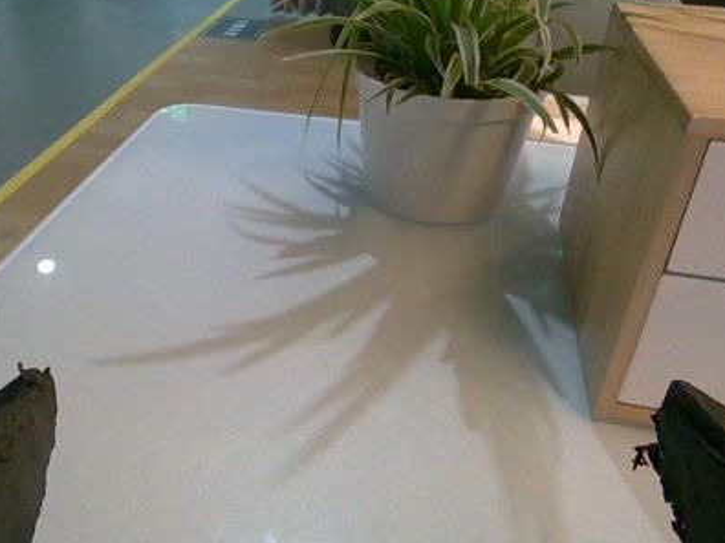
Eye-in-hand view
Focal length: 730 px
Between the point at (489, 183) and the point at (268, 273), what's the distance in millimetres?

Estimated: 222 millimetres.

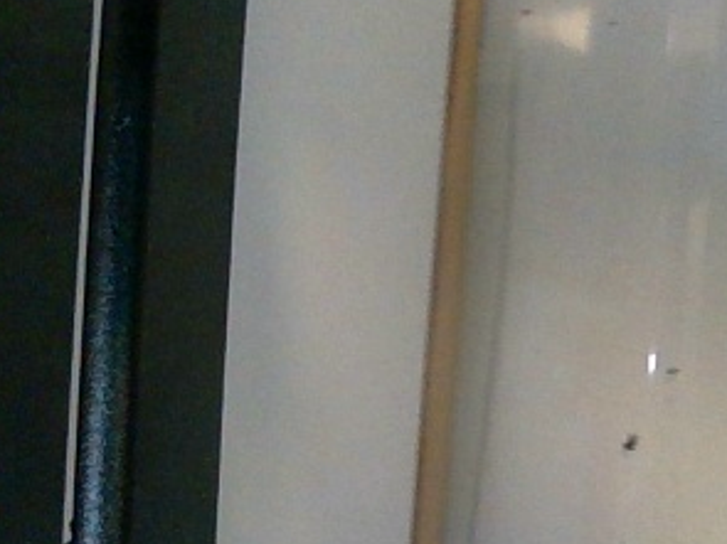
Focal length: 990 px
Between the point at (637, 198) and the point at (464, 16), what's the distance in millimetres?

Estimated: 67 millimetres.

